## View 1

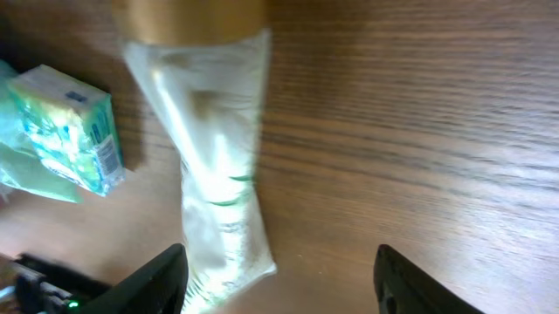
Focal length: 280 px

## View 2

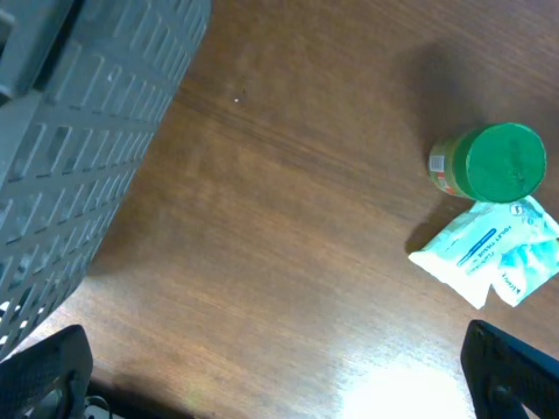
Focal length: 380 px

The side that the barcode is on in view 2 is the right.
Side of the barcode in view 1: left.
